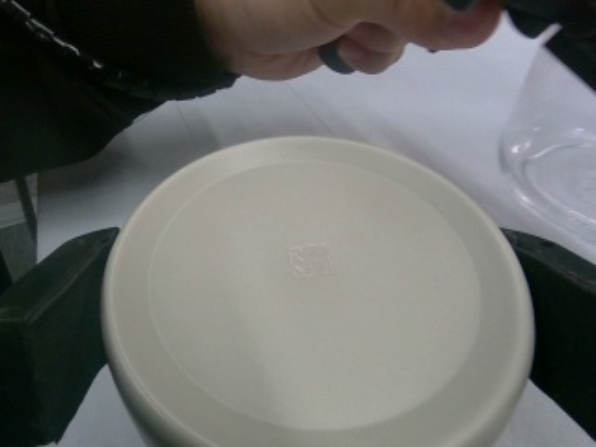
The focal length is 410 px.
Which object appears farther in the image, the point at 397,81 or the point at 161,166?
the point at 397,81

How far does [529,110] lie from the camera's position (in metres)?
0.316

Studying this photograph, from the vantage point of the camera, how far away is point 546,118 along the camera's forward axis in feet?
1.016

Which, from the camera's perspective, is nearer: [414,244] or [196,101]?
[414,244]

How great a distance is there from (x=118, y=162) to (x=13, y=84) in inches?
3.51

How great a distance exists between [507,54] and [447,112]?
0.121 m

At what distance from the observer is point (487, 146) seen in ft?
0.936

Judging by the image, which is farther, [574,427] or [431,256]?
[574,427]

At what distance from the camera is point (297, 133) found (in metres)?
0.294

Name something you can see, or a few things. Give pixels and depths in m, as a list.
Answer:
- lid (317, 287): 0.072 m
- jar (593, 168): 0.269 m

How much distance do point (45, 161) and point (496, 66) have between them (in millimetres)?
361

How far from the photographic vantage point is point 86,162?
0.268m

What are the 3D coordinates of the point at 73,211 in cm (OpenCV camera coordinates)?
(-13.7, -0.7, 23.6)

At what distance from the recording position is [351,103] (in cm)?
32.3

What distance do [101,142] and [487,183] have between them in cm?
23.1

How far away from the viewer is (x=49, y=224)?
22.8 centimetres

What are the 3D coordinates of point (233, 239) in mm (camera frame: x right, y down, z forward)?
(-13, 3, 78)

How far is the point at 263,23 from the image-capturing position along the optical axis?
0.549ft
